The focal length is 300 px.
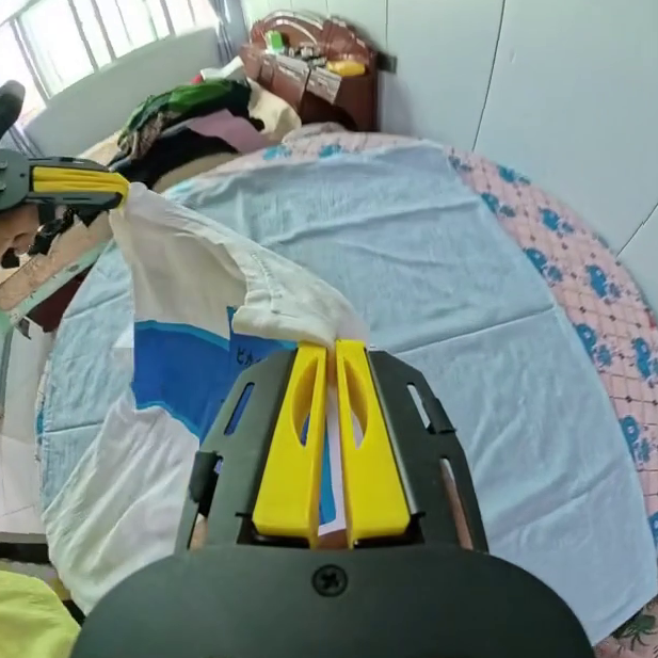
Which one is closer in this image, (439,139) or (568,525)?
(568,525)

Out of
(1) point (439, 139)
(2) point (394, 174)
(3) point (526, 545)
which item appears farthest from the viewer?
(1) point (439, 139)

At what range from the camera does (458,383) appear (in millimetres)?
439

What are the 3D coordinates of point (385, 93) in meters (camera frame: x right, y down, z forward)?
(0.261, -1.129, 1.165)

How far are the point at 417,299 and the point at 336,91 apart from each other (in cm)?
123.2

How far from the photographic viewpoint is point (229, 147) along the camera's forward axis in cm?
139.0

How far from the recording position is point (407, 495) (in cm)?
6.1

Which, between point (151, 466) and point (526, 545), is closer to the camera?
point (526, 545)

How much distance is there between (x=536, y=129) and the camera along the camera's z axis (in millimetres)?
650

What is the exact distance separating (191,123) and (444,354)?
1757 mm

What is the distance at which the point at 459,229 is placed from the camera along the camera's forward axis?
61.0 centimetres

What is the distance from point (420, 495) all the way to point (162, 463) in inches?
20.16

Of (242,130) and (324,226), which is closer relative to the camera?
(324,226)

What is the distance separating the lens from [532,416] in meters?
0.398

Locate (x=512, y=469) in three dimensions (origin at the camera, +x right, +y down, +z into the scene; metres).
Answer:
(0.275, 0.205, 0.362)

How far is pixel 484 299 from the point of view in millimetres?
514

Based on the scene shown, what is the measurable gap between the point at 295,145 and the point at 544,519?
109.2cm

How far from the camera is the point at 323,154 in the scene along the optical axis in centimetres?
79.0

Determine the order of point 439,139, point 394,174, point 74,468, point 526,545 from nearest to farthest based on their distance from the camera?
point 526,545, point 74,468, point 394,174, point 439,139

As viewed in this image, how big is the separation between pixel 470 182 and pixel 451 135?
17.51 inches

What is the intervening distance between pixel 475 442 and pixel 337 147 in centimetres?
84.4

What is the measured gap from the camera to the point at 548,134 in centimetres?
62.5

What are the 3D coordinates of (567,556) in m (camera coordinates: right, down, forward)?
(0.372, 0.340, 0.279)
